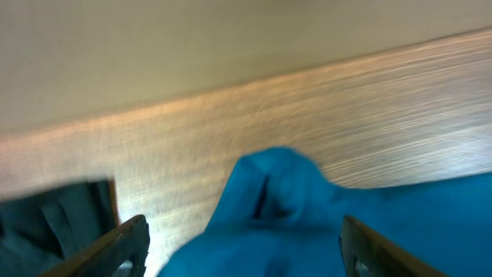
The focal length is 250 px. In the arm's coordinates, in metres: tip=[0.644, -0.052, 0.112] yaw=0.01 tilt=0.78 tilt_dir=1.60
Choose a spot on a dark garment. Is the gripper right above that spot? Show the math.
Dark garment: at (54, 221)
Where the gripper would land: (246, 225)
Offset right in the picture ≈ -0.141 m
Offset up in the picture ≈ 0.000 m
Picture right, in the arm's axes = (cos(yaw), sin(yaw)) = (cos(0.01), sin(0.01)) = (1.000, 0.010)
Picture up, in the arm's axes = (-sin(yaw), cos(yaw)) = (-0.010, 1.000)
Move = offset right * picture right + offset up * picture up = -0.141 * (1.000, 0.010) + 0.000 * (-0.010, 1.000) = (-0.141, -0.001) m
Target = tip + move = (0.644, -0.052) + (-0.141, -0.001) = (0.503, -0.053) m
Length of the move = sqrt((-0.141)^2 + (-0.001)^2) = 0.141 m
Lined up (within 0.02 m)? 0.141 >= 0.02, so no
